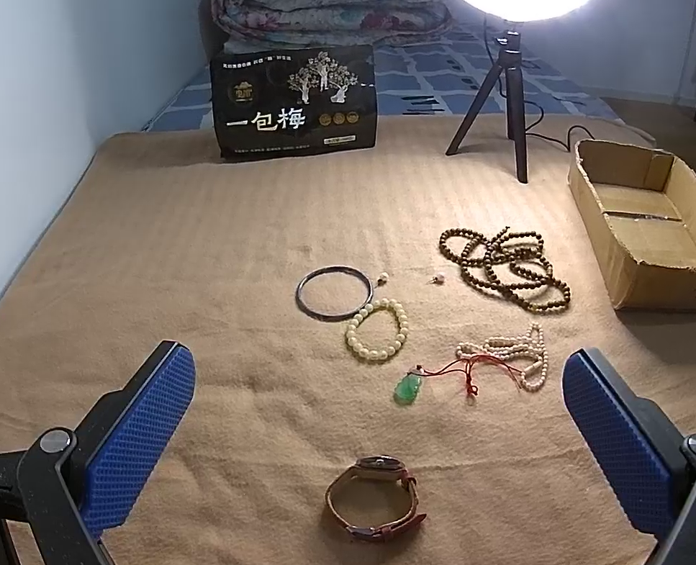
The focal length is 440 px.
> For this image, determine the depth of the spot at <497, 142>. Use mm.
About 642 millimeters.
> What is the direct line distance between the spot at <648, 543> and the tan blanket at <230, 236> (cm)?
About 49.0 centimeters apart.
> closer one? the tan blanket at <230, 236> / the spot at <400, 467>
the spot at <400, 467>
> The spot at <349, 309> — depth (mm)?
The spot at <349, 309> sits about 400 millimeters away.
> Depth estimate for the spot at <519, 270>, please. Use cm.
The camera is 42.0 centimeters from the spot at <519, 270>.
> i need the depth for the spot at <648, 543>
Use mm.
Looks like 213 millimeters.
